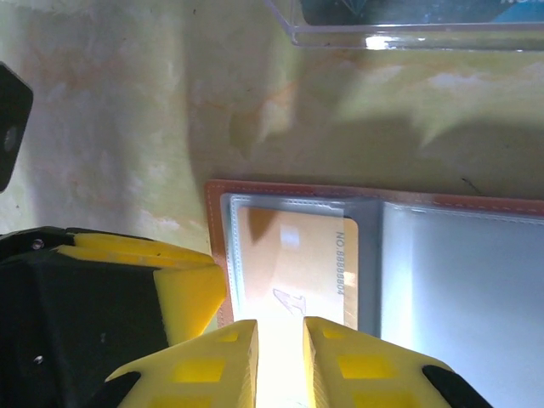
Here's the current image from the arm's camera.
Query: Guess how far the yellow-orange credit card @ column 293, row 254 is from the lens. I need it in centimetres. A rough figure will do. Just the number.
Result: 13
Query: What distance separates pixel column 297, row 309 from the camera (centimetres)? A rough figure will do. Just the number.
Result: 14
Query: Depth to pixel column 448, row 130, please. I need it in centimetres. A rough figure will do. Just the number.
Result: 10
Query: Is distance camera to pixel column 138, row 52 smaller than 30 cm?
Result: yes
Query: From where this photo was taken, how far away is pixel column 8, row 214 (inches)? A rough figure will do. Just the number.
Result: 12
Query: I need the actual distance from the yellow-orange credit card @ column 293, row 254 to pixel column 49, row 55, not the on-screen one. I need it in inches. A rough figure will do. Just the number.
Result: 8
